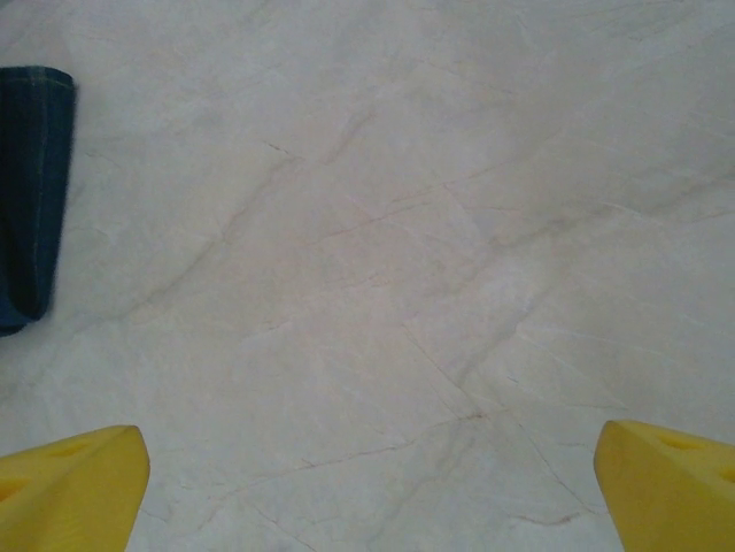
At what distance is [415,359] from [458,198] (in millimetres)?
85

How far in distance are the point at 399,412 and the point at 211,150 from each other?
21.6 centimetres

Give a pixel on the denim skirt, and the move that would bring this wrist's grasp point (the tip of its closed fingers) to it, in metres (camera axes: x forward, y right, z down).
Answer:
(28, 196), offset (0.268, -0.272, -0.101)

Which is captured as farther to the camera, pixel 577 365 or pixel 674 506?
pixel 577 365

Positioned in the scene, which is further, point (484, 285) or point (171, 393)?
point (171, 393)

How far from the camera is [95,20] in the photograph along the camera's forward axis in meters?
0.40

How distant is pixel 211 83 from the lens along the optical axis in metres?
0.32

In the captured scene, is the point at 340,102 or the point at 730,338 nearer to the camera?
the point at 730,338

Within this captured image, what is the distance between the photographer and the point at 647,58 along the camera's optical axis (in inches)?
8.03

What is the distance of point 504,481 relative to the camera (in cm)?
20.2

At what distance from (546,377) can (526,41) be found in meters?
0.17

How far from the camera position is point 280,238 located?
0.28 m

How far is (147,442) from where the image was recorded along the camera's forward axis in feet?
0.97

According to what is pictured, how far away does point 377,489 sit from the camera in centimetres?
22.6

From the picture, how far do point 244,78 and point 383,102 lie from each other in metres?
0.11

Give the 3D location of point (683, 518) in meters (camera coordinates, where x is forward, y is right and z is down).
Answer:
(0.069, 0.050, 0.037)

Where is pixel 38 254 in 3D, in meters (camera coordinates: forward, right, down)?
(0.356, -0.258, -0.018)

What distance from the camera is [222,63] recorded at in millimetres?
321
